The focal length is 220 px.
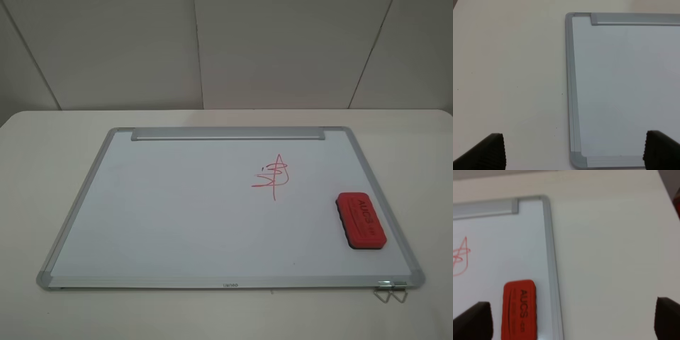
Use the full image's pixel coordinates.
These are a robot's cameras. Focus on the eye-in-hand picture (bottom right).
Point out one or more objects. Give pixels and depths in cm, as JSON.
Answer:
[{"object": "eraser", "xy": [520, 309], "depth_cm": 36.1}]

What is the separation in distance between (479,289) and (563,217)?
22.5 centimetres

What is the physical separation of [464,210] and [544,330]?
0.31 metres

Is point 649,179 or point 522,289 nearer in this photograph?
point 522,289

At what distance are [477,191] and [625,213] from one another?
0.34m

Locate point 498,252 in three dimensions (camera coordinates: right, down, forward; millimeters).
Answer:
(-139, -7, 438)

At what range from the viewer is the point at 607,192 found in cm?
50.5

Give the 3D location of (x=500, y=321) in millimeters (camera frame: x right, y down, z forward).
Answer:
(-115, 114, 371)

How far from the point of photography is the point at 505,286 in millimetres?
383

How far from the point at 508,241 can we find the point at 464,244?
3.46 inches

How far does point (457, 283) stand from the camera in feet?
1.34

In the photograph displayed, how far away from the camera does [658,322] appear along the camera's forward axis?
11.6 centimetres

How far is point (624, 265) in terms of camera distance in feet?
1.39

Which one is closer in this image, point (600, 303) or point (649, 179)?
point (600, 303)

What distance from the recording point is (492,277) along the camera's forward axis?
413 millimetres

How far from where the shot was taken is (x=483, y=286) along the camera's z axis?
404 millimetres

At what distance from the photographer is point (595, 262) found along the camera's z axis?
426mm
